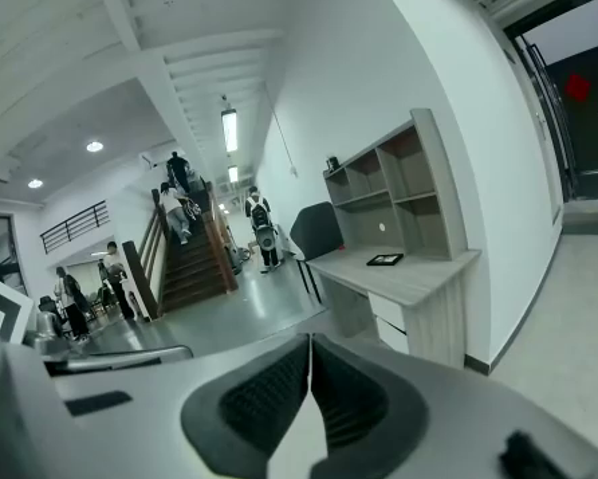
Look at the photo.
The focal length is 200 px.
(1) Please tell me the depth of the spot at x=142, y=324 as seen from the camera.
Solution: 2862 millimeters
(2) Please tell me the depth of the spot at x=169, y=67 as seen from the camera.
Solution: 1483 millimeters
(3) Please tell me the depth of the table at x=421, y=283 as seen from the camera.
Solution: 618 millimeters
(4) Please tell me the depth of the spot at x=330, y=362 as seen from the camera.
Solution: 87 millimeters
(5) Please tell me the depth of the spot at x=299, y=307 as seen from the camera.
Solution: 1807 millimeters
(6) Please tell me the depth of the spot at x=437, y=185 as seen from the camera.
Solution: 636 millimeters
